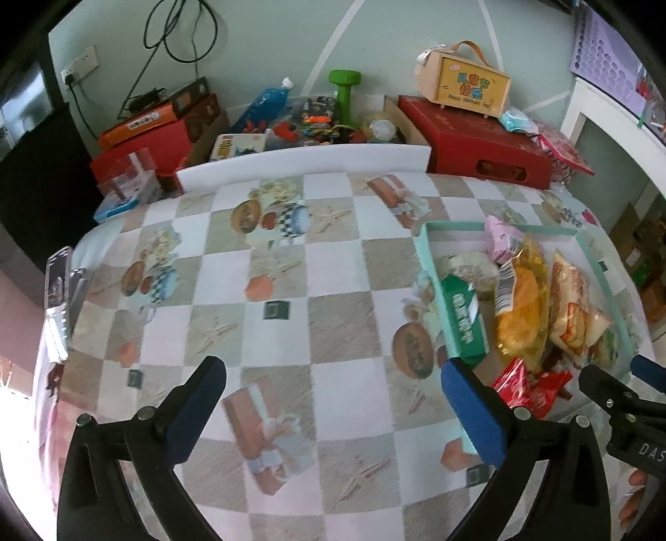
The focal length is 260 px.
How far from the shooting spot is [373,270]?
25.8 cm

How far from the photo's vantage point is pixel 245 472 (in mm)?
157

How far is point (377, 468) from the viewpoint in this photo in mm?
160

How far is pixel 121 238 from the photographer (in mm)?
289

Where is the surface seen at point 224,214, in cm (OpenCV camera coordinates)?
(-13.5, -9.0, 29.5)

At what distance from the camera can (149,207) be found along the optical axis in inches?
12.26

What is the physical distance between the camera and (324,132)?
1.461ft

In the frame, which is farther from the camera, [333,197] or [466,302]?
[333,197]

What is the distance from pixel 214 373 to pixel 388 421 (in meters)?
0.15

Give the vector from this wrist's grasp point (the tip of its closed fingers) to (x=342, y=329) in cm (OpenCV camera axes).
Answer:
(1.0, 0.3, 9.4)

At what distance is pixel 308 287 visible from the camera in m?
0.25

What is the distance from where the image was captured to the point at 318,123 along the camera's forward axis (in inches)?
18.18

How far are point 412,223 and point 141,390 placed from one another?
35.2cm

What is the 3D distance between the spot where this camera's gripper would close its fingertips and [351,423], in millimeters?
90

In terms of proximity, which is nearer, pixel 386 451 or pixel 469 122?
pixel 386 451

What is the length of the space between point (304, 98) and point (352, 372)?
593 millimetres

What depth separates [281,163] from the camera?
1.113 feet

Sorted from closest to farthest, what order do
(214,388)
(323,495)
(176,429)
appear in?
(176,429), (214,388), (323,495)

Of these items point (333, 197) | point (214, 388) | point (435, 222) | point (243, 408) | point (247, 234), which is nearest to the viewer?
point (214, 388)

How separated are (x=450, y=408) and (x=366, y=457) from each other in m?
0.08

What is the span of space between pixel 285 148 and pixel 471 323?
447mm

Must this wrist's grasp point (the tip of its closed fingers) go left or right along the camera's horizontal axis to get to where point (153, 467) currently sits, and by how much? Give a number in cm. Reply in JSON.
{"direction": "left", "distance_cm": 4.5}

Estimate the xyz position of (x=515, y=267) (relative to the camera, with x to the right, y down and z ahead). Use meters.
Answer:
(0.152, -0.015, 0.173)

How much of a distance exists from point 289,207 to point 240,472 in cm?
28.5

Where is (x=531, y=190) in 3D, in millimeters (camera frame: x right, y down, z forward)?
(362, -174, 336)

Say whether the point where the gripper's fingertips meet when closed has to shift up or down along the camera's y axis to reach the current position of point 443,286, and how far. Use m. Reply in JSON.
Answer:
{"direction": "up", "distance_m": 0.035}

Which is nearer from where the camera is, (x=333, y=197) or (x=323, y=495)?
(x=323, y=495)
